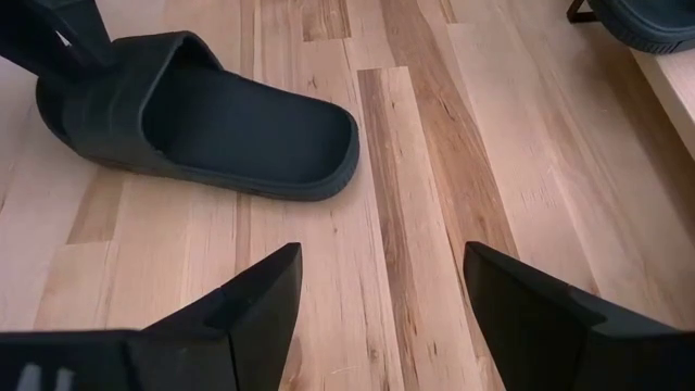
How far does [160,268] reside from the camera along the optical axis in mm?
229

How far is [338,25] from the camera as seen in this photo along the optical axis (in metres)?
0.328

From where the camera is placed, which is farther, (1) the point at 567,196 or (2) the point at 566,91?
(2) the point at 566,91

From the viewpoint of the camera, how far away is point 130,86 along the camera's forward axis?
0.209m

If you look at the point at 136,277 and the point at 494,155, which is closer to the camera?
the point at 136,277

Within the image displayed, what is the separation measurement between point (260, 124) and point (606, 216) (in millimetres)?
251

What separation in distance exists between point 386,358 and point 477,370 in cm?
5.3

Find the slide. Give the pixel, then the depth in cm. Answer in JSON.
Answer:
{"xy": [207, 113], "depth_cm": 25.3}

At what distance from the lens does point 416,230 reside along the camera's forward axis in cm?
23.9

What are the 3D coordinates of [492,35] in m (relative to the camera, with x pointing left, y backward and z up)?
(-0.126, -0.320, 0.148)

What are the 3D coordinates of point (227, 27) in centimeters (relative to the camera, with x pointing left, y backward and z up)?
(12.0, -32.9, 15.9)

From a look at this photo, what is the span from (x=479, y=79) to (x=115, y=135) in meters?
0.273

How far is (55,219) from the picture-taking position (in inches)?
9.63

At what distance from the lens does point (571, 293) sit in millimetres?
70

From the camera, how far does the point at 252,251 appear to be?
234 mm

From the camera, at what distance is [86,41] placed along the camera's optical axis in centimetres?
20.1

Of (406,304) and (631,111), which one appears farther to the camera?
(631,111)

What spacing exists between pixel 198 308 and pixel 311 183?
0.568 ft
